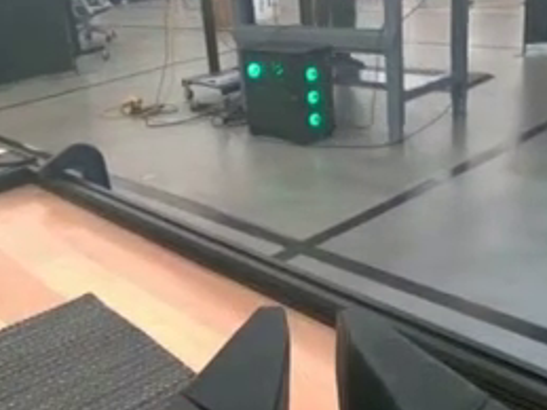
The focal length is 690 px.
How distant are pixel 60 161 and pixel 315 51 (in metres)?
2.75

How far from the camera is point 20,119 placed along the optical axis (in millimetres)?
4240

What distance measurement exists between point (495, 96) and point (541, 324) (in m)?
2.18

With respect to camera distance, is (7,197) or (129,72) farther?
(129,72)

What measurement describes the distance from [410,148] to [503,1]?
83.62 inches

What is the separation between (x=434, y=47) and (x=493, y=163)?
1.10 meters

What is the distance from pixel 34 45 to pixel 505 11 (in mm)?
3227

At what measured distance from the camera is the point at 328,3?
135.67 inches

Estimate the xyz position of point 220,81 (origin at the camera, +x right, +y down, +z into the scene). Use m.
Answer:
(-0.313, -0.716, 3.994)

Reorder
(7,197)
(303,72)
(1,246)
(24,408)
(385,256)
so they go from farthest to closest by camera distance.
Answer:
(303,72), (385,256), (7,197), (1,246), (24,408)

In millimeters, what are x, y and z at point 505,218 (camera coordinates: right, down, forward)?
(860, 54, 2556)

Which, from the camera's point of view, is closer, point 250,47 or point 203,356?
point 203,356

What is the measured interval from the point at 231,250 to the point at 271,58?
304.2cm

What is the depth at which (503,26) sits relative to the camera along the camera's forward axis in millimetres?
4884

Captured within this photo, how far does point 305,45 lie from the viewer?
340.0 centimetres

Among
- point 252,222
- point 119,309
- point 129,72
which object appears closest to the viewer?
point 119,309

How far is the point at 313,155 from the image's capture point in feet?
11.01

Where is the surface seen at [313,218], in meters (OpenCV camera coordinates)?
(0.152, 0.056, 2.637)

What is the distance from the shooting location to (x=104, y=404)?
1.228ft

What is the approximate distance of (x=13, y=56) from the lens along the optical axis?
4.47m

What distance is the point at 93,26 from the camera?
474.9 centimetres

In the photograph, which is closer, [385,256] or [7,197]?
[7,197]

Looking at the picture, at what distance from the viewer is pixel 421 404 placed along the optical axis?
7.2 centimetres
